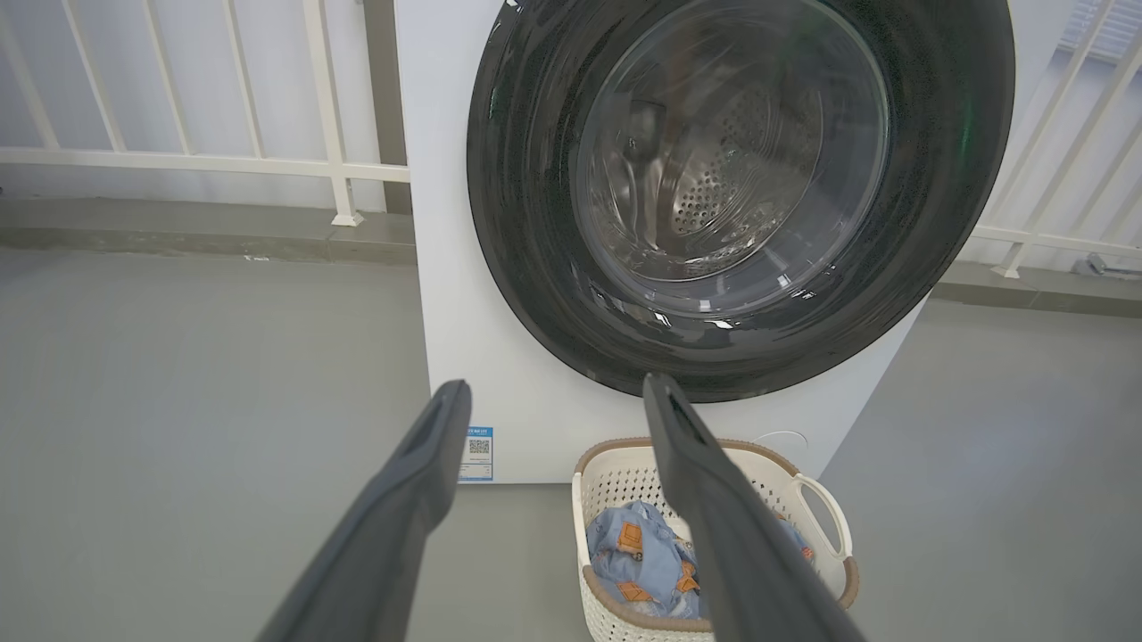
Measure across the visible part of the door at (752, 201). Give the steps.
Physical size ≈ 46.6 cm
Edges: (470, 201), (986, 201)
Size in the image = 986 − 470 = 516 px
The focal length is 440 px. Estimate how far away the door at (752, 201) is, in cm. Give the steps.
Distance = focal length × physical size / size in the image = 440 × 46.6 / 516 = 39.7 cm
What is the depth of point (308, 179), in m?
1.256
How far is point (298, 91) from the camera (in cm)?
105.7
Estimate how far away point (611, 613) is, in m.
0.381
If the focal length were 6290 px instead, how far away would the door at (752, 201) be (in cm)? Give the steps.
Distance = focal length × physical size / size in the image = 6290 × 46.6 / 516 = 568.1 cm
